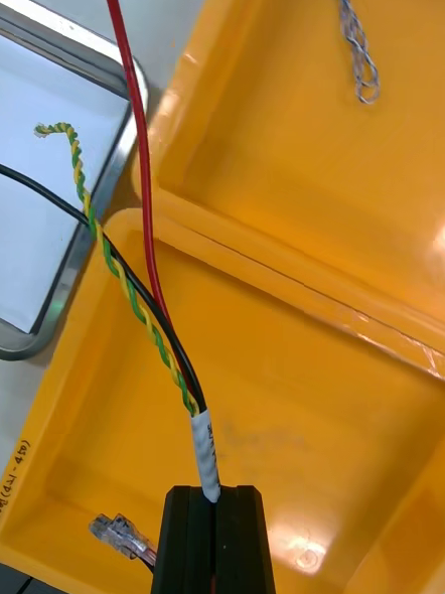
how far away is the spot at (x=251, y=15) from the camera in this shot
29.6 centimeters
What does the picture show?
A black gripper holds a bundle of red, black, and green and yellow wires over yellow-orange bins, with a metal-rimmed tray to the left.
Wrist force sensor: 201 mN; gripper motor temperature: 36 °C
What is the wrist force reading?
201 mN
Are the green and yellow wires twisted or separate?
They are twisted together.
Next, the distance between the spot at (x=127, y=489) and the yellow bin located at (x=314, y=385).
19.9 centimeters
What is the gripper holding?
A cable with a white sleeve
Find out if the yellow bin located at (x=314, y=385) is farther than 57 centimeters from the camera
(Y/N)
N
